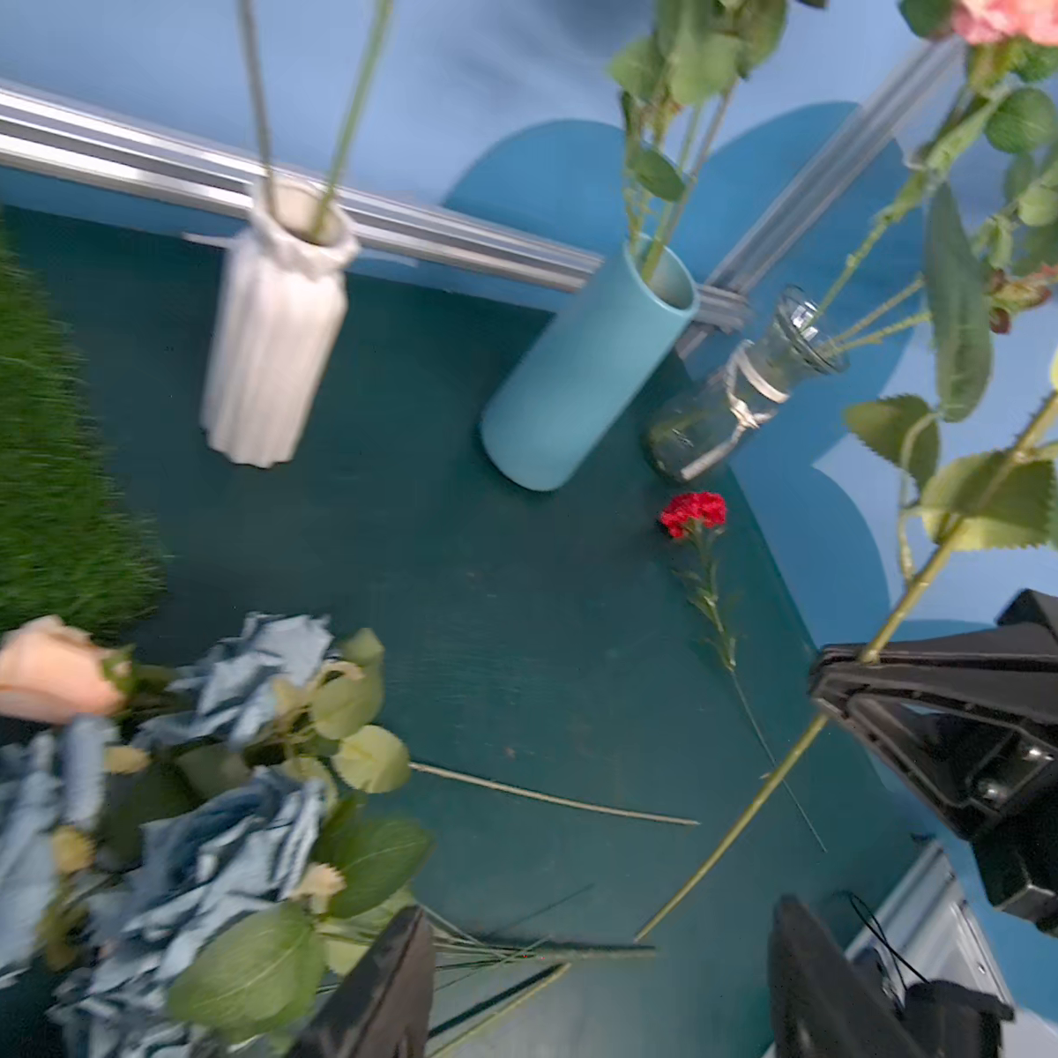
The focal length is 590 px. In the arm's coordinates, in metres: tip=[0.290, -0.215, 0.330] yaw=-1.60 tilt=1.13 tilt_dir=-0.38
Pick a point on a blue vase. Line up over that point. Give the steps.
Blue vase: at (568, 391)
Where the gripper would land: (315, 939)
Offset right in the picture ≈ 0.112 m
Offset up in the picture ≈ 0.351 m
Picture right, in the arm's axes = (cos(yaw), sin(yaw)) = (cos(-1.60), sin(-1.60)) = (-0.029, -1.000)
Picture up, in the arm's axes = (-sin(yaw), cos(yaw)) = (1.000, -0.029)
Move = offset right × picture right + offset up × picture up = 0.112 × (-0.029, -1.000) + 0.351 × (1.000, -0.029) = (0.348, -0.122) m
New position = tip + move = (0.290, -0.215) + (0.348, -0.122) = (0.638, -0.337) m
Length of the move = √(0.348² + (-0.122)²) = 0.369 m
Lined up before moving (within 0.02 m)? 0.369 ≥ 0.02, so no
